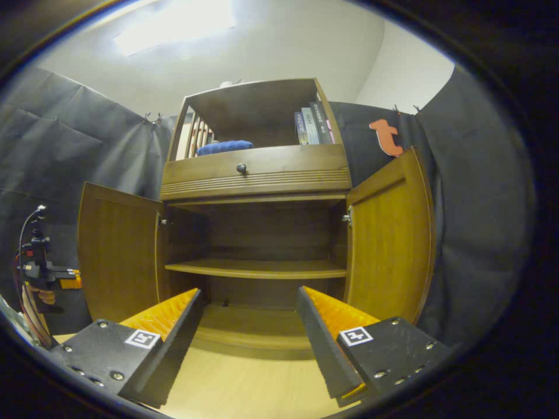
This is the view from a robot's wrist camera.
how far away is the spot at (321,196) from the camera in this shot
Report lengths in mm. 469mm.
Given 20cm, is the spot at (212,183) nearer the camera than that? No.
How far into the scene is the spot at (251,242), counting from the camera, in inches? 32.6in.
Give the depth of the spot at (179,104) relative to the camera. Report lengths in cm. 164.2cm.
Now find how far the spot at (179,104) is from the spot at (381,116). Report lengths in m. 2.071m.
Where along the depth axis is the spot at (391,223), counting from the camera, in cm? 25.4cm.
